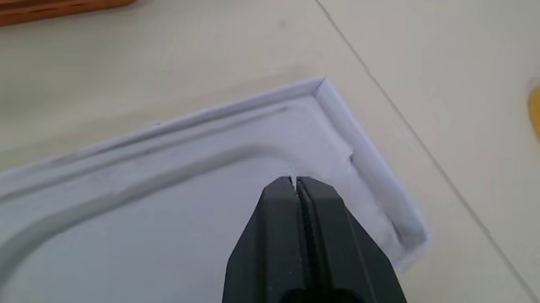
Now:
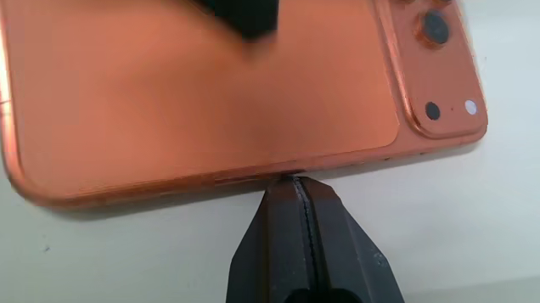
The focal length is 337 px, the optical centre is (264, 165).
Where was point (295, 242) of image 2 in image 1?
on the gripper
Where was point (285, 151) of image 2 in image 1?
out of view
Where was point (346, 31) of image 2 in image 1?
out of view
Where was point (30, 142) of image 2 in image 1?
out of view
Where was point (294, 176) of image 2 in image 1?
on the gripper
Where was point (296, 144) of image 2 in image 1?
out of view
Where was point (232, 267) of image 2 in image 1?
on the gripper
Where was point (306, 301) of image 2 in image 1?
on the gripper
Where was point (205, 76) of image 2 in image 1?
out of view
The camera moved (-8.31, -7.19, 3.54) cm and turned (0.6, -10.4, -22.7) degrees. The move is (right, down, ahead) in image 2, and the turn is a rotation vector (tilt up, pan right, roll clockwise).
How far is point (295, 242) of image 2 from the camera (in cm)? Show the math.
Match in image 1: it moves with the camera, so can't triangulate
Depth ~ 6.5 cm
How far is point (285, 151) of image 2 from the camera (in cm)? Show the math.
Match in image 1: out of view, so can't triangulate
Depth ~ 9.1 cm
